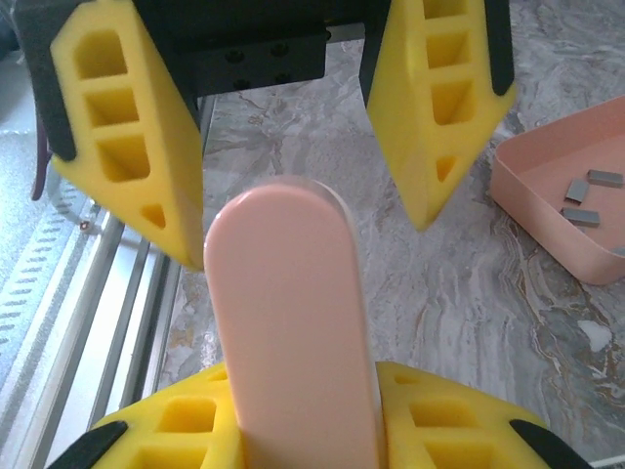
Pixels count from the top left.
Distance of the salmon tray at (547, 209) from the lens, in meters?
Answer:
It's about 0.26m away.
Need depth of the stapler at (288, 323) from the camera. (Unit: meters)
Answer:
The depth is 0.05m.
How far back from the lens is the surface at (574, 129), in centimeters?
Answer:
Close to 33cm.
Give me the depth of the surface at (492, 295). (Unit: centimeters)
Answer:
27cm, roughly.
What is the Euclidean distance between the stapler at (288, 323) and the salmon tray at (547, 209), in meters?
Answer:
~0.27m
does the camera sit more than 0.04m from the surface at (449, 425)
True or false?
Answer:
true
